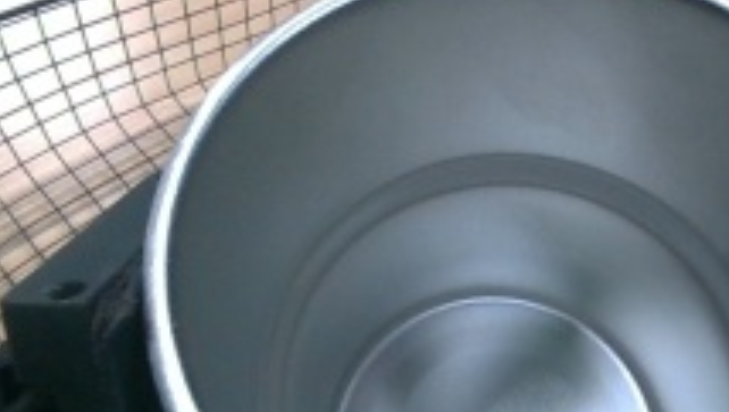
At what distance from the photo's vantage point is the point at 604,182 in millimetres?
105

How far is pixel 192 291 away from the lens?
7.2cm

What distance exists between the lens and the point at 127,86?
1.171 ft

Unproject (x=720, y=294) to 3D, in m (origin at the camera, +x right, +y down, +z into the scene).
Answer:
(0.050, 0.013, 0.098)

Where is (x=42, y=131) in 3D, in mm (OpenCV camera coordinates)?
(-132, -32, 340)

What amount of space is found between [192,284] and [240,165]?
0.047 feet

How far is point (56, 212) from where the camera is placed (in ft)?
1.02

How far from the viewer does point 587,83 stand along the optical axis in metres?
0.10

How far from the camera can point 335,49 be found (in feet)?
0.28

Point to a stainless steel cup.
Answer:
(553, 291)

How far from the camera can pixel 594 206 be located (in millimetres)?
110

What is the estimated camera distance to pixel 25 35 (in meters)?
0.39

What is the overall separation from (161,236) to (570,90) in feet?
0.19

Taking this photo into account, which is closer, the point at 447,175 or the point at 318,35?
the point at 318,35

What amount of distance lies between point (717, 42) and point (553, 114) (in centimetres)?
2.5

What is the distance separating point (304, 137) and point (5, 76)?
1.058 ft
